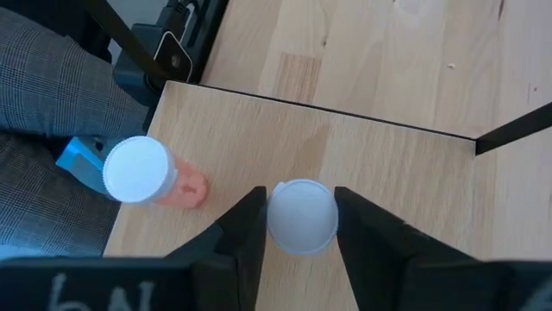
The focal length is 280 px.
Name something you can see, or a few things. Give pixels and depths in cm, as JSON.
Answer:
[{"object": "shelf", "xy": [379, 164], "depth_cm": 16.4}, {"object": "orange-amber bottle", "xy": [142, 174], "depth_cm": 10.6}, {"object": "white-capped bottle", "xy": [301, 217], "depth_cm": 10.0}]

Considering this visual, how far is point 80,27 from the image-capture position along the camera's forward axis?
0.55m

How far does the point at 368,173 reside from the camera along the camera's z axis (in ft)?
0.53

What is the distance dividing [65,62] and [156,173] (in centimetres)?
49.1

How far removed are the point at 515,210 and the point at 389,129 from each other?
11.6 cm

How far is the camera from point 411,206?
15.7cm

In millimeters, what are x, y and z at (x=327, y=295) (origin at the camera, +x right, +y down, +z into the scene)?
(27, 74, 148)

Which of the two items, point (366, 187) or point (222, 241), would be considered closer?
point (222, 241)

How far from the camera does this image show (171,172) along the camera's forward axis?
0.11 meters

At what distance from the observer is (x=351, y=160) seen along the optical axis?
165 mm

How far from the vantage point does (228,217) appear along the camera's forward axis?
0.257 ft

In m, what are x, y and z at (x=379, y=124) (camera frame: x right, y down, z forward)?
(0.062, -0.019, 0.169)

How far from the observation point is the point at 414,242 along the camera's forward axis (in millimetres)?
65

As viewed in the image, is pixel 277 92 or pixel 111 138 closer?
pixel 277 92

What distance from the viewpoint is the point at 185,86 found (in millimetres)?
183

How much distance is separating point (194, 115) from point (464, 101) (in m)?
0.20

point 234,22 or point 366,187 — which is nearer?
point 366,187

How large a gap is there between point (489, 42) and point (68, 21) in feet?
2.18
